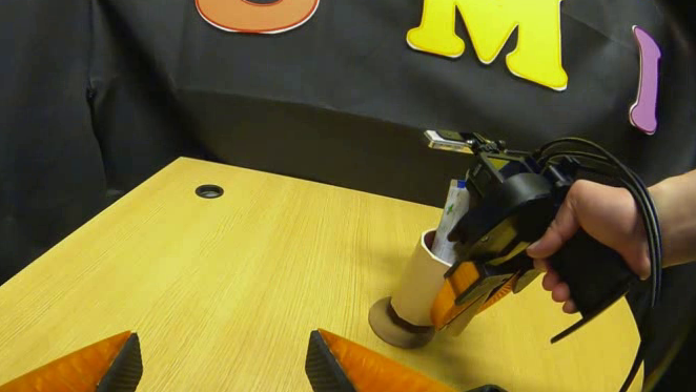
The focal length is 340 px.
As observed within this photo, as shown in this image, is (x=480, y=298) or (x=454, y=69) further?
(x=454, y=69)

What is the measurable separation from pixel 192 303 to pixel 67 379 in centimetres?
27.1

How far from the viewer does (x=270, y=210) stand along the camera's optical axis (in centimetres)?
53.1

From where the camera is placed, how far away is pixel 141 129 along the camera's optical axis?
0.621m

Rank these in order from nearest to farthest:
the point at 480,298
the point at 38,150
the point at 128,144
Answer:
the point at 480,298, the point at 38,150, the point at 128,144

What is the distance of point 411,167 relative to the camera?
656 mm

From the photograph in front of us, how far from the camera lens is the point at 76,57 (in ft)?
1.534

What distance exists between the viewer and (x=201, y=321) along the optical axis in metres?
0.301

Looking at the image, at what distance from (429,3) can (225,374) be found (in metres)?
0.705

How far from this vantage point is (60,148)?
0.504 m

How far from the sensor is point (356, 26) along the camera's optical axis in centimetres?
55.0

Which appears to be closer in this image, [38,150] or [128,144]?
[38,150]

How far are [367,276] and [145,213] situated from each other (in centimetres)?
34.2

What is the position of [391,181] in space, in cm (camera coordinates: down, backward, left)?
(-3.3, -67.1, -8.9)

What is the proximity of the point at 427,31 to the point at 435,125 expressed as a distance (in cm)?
20.1

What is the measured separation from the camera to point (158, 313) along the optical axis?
0.948 feet

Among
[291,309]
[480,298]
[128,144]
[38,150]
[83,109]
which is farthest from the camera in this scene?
[128,144]

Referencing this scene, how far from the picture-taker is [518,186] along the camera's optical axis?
20.9cm

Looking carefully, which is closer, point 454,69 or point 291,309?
point 291,309

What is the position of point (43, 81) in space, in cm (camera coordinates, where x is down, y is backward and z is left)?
(-27.7, -41.6, 55.7)

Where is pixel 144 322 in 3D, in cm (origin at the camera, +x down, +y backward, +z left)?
(14.9, -27.3, 19.8)

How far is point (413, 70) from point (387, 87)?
0.210 feet

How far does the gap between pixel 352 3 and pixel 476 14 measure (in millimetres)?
241
